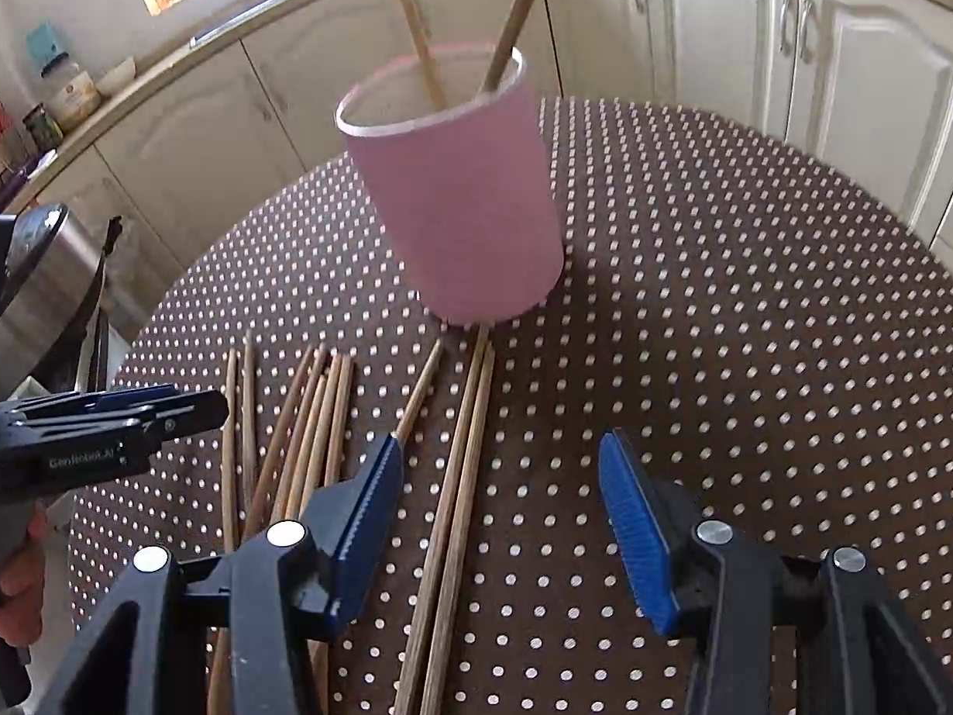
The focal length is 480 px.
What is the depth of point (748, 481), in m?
0.15
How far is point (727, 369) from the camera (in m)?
0.17
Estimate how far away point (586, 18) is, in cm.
103.9
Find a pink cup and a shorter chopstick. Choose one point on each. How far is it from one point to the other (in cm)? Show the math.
Pink cup: pixel (456, 184), depth ≈ 15.7 cm
Shorter chopstick: pixel (443, 624), depth ≈ 13.7 cm
Difference across the image ≈ 14.7 cm
Depth difference = 15.7 - 13.7 = 2.0 cm
Total distance = √(difference across the image² + depth difference²) = √(14.7² + 2.0²) = 14.8 cm
